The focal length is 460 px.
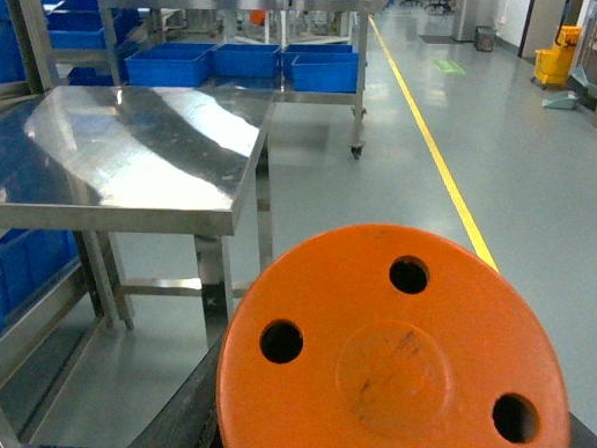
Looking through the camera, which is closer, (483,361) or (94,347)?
(483,361)

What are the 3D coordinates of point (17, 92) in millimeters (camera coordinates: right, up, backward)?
(-647, 305, -1067)

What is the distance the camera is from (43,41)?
1070 millimetres

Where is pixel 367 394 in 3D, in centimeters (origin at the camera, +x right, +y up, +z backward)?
(1.0, -2.5, -6.7)

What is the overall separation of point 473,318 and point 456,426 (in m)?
0.015

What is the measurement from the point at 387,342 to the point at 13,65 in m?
1.293

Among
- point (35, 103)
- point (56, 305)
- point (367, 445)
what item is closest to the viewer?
point (367, 445)

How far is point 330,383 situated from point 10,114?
3.572 feet

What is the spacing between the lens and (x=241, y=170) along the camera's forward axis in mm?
712

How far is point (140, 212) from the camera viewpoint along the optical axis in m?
0.604

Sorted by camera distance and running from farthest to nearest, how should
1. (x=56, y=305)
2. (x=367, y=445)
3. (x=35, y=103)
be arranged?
(x=56, y=305) → (x=35, y=103) → (x=367, y=445)

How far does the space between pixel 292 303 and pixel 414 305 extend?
18mm

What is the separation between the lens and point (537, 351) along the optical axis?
0.066 metres

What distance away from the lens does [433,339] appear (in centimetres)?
6.7

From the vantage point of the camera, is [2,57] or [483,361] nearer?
[483,361]

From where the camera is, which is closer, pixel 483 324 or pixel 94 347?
pixel 483 324

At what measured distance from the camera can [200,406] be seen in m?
0.070

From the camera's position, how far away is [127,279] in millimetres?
1432

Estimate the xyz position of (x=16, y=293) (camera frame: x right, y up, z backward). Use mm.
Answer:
(-720, -178, -1180)

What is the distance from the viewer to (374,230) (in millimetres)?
70

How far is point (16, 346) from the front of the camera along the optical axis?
3.600 feet

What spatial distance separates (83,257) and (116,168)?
746 mm
